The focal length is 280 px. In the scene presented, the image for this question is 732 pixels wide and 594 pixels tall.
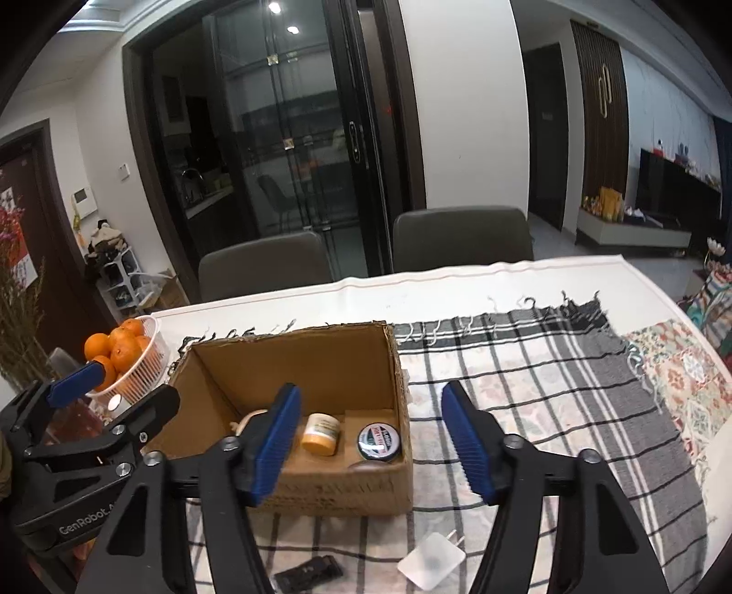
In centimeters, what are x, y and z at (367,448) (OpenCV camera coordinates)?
(-0.3, 14.6, 28.4)

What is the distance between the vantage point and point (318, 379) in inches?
12.24

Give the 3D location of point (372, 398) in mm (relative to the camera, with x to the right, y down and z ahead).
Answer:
(3, 102, 334)

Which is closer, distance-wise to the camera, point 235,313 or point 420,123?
point 235,313

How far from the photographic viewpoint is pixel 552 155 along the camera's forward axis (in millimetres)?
2159

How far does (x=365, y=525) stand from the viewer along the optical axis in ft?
0.778

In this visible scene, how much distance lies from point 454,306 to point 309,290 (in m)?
0.324

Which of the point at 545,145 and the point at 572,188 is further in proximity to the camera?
the point at 545,145

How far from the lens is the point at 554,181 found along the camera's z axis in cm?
227.8

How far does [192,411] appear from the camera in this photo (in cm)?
25.6

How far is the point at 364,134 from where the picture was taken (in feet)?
3.942

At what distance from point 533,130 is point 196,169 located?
12.252 feet

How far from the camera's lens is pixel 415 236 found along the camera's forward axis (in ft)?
2.147

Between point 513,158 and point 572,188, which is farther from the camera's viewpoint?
point 572,188

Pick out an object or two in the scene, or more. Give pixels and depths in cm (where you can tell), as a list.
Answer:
- small yellow jar (321, 433): 30.1 cm
- black bike light (309, 571)
- open cardboard box (320, 360): 29.3 cm
- dark round tin (379, 441): 29.1 cm
- white charger plug (431, 558)

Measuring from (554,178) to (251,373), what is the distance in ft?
10.664

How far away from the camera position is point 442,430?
1.052ft

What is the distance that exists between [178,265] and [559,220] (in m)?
3.430
